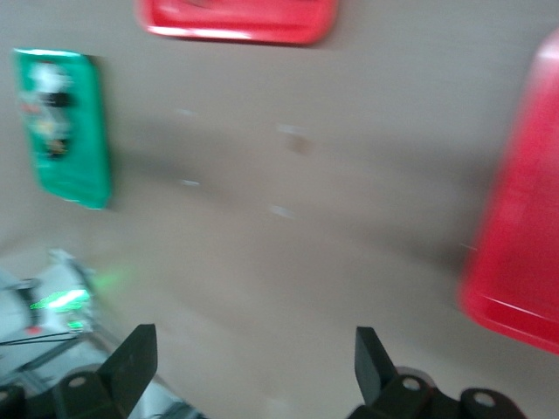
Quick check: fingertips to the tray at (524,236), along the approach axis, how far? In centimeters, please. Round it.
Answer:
Along where the gripper points, the separation between its tips and the tray at (524,236) is 22 centimeters.
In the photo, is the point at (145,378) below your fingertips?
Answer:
Yes.
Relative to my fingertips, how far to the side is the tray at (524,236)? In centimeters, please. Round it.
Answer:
The side-to-side move that centers the gripper on the tray at (524,236) is 29 centimeters right.
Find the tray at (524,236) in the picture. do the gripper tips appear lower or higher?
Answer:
The gripper tips are lower in the picture.
